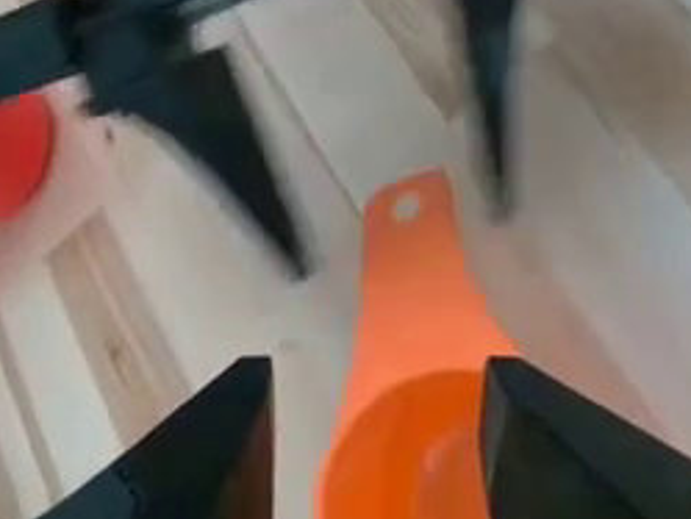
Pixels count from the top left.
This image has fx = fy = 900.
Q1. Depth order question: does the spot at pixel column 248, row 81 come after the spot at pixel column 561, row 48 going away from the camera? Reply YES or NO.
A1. YES

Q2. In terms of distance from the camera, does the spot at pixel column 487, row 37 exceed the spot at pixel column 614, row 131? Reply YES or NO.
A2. NO

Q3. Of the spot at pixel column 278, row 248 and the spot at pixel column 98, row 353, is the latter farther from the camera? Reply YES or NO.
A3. YES

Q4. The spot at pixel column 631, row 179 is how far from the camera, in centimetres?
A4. 27.9 cm

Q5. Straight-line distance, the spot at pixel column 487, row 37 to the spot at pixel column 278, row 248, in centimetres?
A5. 8.3 cm

